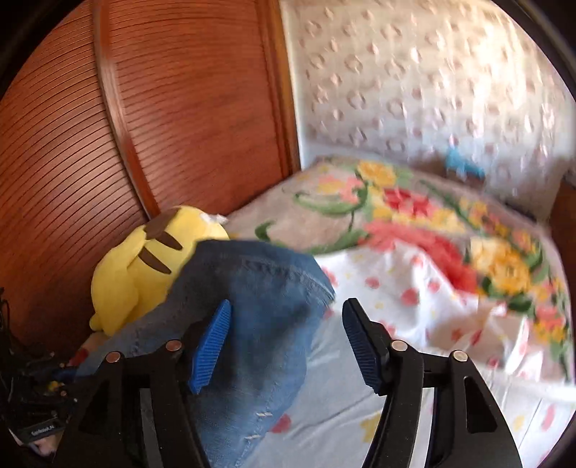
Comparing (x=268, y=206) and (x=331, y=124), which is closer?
(x=268, y=206)

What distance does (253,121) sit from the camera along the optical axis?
2.635 feet

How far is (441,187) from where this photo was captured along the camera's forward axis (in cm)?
85.6

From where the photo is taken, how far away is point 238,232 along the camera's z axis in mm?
692

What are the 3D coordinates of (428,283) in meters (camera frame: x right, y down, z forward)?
(0.336, 0.087, 0.444)

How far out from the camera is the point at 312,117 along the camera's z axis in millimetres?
1655

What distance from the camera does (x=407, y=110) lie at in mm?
1186

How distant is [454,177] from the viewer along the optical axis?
1116 mm

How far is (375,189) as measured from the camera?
0.869m

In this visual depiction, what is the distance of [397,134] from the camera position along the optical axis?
1347 millimetres

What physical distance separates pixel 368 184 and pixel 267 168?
1.487ft

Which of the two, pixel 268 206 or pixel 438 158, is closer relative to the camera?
pixel 268 206

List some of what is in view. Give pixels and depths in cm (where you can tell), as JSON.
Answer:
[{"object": "jeans", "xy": [259, 299]}, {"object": "floral blanket", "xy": [414, 216], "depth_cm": 72.7}, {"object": "flowered white sheet", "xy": [414, 324]}]

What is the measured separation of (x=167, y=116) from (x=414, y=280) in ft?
2.613

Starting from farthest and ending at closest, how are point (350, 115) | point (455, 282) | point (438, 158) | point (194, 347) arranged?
1. point (350, 115)
2. point (438, 158)
3. point (455, 282)
4. point (194, 347)

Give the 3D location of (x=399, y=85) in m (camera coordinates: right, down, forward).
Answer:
(0.780, -1.107, 1.091)

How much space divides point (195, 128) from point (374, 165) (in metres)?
0.866

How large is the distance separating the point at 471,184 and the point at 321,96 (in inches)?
50.85
